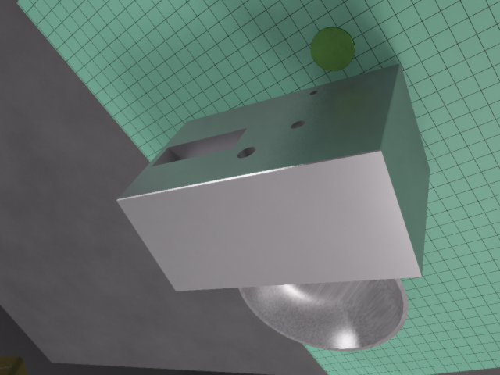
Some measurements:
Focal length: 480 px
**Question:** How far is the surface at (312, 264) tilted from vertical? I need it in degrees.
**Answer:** roughly 90 deg

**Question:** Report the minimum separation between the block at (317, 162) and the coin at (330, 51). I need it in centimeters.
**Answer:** roughly 0.6 centimetres

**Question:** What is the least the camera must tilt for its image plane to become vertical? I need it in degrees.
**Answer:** roughly 49 deg

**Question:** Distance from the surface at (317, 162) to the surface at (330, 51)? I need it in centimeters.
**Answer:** roughly 8.7 centimetres

